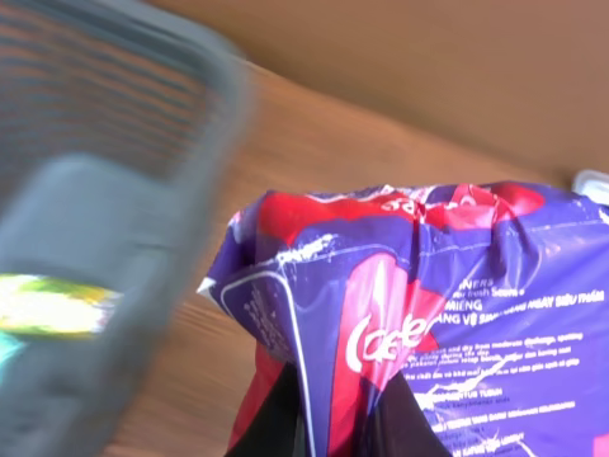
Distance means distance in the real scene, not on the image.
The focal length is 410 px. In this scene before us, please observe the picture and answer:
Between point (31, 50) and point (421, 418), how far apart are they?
0.474 m

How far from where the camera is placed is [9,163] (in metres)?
0.469

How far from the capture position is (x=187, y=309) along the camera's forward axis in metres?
0.519

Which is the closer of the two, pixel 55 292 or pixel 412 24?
pixel 55 292

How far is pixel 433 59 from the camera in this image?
1.820ft

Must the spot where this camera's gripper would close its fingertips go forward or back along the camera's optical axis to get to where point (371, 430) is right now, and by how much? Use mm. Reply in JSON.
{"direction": "back", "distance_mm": 26}

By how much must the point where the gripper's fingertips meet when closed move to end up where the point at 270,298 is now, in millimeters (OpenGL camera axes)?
(-11, 21, 17)

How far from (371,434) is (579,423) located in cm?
6.9

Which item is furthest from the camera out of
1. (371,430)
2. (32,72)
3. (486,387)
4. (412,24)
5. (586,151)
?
(586,151)

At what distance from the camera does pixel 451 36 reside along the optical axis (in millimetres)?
515

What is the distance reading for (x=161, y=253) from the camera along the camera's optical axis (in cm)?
27.5

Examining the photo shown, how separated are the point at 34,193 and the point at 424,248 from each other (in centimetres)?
54.8

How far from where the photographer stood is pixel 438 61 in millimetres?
556

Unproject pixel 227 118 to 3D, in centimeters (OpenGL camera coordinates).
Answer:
(-5.4, 7.8, -29.6)

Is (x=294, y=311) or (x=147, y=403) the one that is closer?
(x=294, y=311)

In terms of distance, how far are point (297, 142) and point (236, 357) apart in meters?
0.320

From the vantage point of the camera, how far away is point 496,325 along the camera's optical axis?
93 mm

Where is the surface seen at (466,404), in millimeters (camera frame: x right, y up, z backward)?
(39, -42, -96)

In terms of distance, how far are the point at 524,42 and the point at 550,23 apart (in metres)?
0.034

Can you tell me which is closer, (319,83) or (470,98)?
(470,98)

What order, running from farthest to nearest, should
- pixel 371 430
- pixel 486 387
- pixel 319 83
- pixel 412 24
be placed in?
pixel 319 83 > pixel 412 24 > pixel 486 387 > pixel 371 430

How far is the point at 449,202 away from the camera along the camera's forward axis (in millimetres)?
109

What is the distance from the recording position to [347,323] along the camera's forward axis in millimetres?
74

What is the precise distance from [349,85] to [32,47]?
0.427 metres

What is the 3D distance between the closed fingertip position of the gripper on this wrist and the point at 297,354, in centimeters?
2.6

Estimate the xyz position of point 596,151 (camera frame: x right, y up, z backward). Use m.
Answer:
(0.424, 0.111, -0.568)

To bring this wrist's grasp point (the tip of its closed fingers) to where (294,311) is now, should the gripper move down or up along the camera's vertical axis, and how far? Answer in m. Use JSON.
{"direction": "up", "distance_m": 0.019}
